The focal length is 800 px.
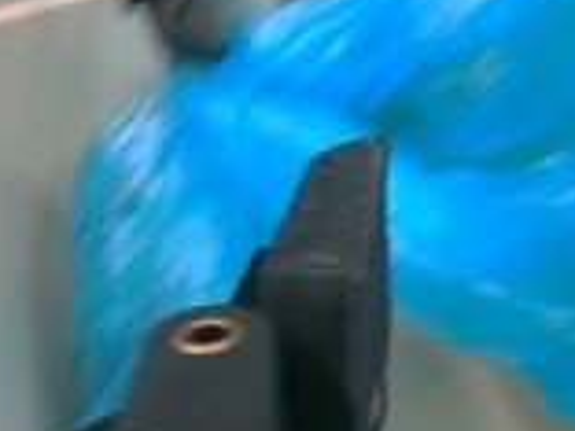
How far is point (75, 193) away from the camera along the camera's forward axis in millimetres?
249

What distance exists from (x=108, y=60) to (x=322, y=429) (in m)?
0.18

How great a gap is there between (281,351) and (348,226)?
0.047 feet

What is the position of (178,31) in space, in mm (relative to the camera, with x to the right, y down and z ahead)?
(-22, -39, 172)

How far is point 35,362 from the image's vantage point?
246 mm

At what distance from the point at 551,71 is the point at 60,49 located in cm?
13.4

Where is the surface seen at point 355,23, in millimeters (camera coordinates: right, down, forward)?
(15, -42, 172)

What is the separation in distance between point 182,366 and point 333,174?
0.03 metres

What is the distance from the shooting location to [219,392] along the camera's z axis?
6.6 cm

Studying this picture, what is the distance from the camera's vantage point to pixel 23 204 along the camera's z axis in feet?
0.83

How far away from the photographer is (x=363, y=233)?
82 mm

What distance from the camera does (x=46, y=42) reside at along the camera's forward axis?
0.23 metres

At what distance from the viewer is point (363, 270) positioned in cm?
7.7

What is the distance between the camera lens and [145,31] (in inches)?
9.15

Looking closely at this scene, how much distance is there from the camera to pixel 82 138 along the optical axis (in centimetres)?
25.1

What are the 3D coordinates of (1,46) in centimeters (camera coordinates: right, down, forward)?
(-7.2, -4.5, 22.2)
